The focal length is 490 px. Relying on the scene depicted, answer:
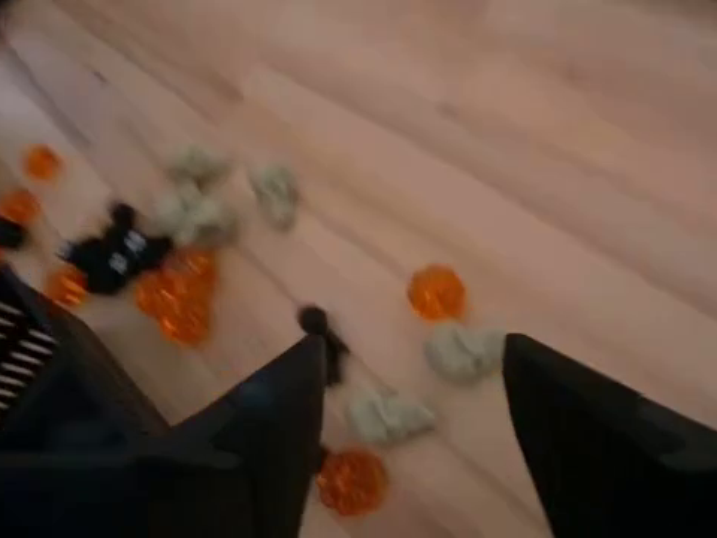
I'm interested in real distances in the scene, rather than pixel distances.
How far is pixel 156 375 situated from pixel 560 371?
20.7cm

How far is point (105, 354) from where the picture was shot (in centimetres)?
24.0

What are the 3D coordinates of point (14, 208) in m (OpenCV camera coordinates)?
(-0.229, -0.040, 0.325)

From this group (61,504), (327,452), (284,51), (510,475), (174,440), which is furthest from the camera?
(284,51)

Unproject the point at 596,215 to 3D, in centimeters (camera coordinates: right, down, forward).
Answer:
(9.6, -2.1, 19.4)

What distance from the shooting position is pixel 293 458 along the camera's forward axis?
0.08 meters

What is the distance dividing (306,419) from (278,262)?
0.520ft

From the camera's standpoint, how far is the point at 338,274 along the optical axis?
0.737 feet

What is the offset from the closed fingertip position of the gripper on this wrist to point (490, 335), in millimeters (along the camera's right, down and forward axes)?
(37, 6, 73)

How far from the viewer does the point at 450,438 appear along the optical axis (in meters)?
0.18

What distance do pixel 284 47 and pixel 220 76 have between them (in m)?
0.05

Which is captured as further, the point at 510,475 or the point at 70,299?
the point at 70,299

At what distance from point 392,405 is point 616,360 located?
8.4 centimetres

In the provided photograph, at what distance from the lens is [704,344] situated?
164 millimetres

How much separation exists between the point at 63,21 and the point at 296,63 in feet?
0.86

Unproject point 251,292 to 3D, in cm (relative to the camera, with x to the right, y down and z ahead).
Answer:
(-5.2, 1.1, 23.7)

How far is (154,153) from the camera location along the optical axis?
303 millimetres

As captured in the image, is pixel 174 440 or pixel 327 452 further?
pixel 327 452

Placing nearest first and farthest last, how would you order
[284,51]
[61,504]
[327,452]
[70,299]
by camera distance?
[61,504]
[327,452]
[70,299]
[284,51]

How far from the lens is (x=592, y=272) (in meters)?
0.19

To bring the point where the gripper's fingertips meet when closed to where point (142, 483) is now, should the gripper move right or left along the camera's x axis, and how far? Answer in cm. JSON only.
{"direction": "left", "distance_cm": 2.9}

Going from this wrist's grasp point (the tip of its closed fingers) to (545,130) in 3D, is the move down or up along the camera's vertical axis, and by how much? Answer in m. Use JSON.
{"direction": "up", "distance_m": 0.081}

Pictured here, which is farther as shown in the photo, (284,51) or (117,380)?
(284,51)

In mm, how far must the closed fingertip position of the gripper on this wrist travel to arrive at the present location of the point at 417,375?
89

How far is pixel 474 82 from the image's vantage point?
24.1 centimetres

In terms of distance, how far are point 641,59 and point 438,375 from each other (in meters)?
0.17

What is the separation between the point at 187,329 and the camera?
0.23 m
